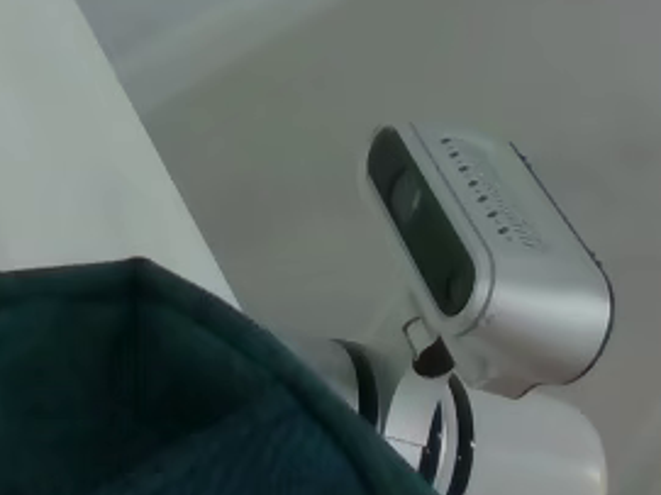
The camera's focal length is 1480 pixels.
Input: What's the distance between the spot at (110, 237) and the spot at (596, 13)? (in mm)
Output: The distance is about 878mm.
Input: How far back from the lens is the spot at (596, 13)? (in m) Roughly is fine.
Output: Maybe 1.50m.
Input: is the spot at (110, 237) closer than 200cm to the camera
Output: yes
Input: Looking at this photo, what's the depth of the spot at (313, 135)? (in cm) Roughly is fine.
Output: Its depth is about 155cm.
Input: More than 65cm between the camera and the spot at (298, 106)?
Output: yes
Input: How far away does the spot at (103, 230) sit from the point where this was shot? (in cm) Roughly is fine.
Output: I'd estimate 73cm.
